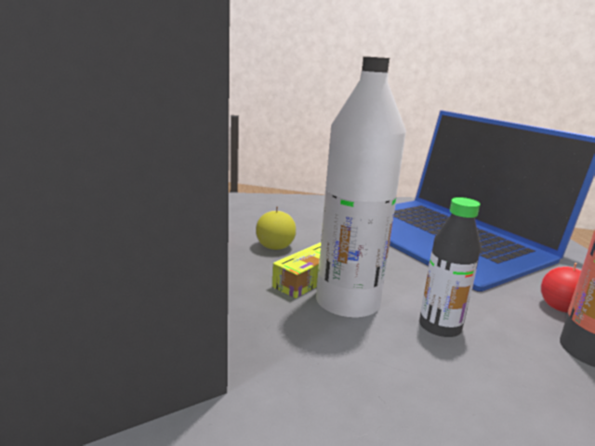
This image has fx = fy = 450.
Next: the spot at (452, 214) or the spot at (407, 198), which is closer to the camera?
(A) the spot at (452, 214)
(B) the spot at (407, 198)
A
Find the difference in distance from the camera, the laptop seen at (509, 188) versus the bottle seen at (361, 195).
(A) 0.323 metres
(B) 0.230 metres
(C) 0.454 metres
A
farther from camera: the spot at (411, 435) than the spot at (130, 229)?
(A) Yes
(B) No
A
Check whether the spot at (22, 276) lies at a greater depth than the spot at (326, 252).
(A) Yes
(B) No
B
